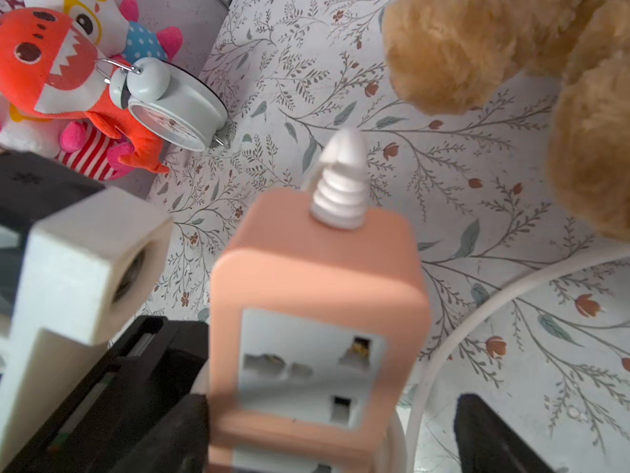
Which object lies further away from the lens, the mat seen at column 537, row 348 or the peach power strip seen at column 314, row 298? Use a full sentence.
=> From the camera's viewpoint, the farther of the mat seen at column 537, row 348 and the peach power strip seen at column 314, row 298 is the mat.
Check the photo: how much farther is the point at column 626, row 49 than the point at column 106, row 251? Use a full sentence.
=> The camera's distance to the point at column 626, row 49 is greater than its distance to the point at column 106, row 251 by 1.2 inches.
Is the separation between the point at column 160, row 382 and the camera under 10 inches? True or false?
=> true
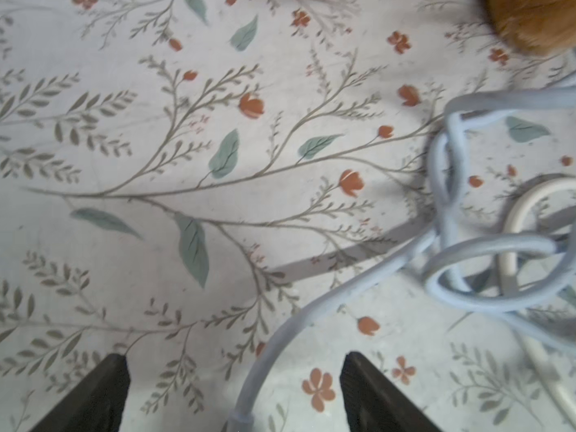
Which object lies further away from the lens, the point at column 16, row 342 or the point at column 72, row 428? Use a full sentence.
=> From the camera's viewpoint, the farther of the point at column 16, row 342 and the point at column 72, row 428 is the point at column 16, row 342.
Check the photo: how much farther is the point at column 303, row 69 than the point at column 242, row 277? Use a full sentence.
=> The camera's distance to the point at column 303, row 69 is greater than its distance to the point at column 242, row 277 by 1.3 inches.
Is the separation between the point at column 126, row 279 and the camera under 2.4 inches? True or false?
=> false
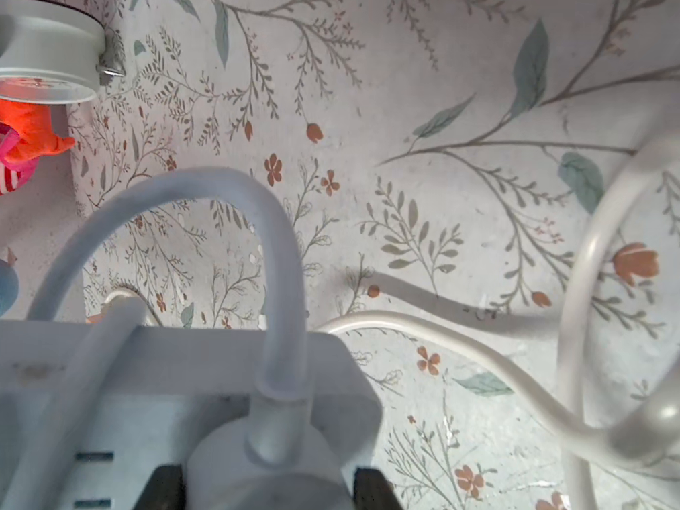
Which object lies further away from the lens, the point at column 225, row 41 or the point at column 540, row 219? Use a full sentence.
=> From the camera's viewpoint, the farther of the point at column 225, row 41 and the point at column 540, row 219 is the point at column 225, row 41.
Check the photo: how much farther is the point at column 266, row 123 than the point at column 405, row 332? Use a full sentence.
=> The camera's distance to the point at column 266, row 123 is greater than its distance to the point at column 405, row 332 by 1.6 inches.
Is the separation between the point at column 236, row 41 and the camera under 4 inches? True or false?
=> false
